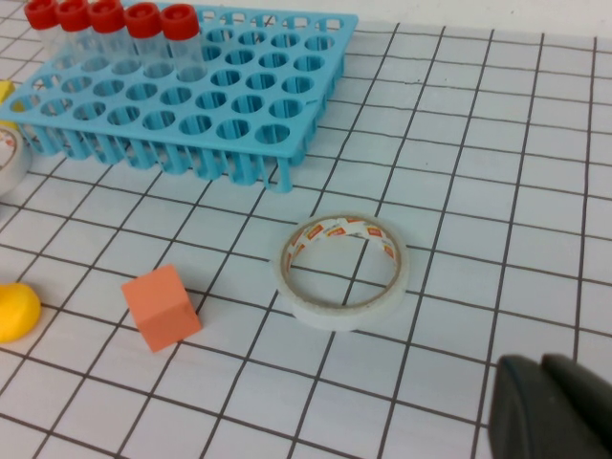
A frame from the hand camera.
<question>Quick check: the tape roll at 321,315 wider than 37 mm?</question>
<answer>Yes</answer>
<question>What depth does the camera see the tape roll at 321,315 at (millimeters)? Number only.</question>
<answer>374</answer>
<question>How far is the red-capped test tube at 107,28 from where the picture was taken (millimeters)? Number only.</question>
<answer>503</answer>
